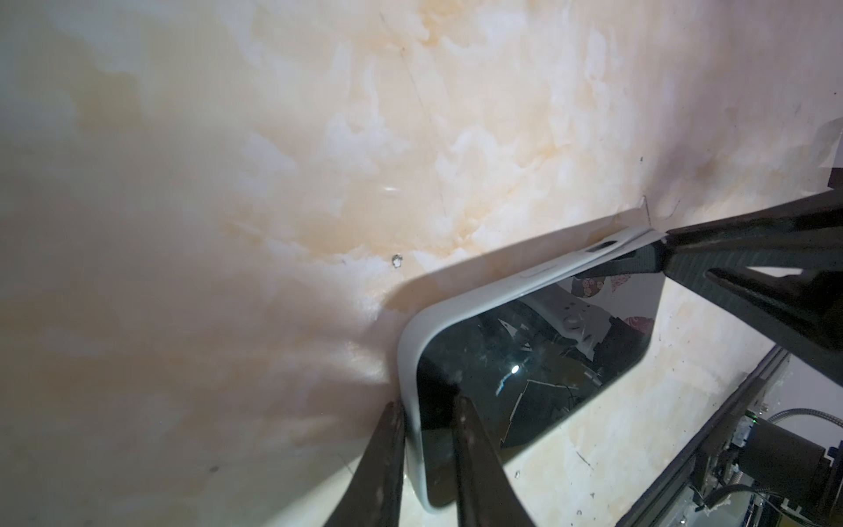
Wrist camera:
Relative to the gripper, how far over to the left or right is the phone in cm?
right: 3.6

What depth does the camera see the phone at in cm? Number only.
10.6

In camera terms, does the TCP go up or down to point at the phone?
up

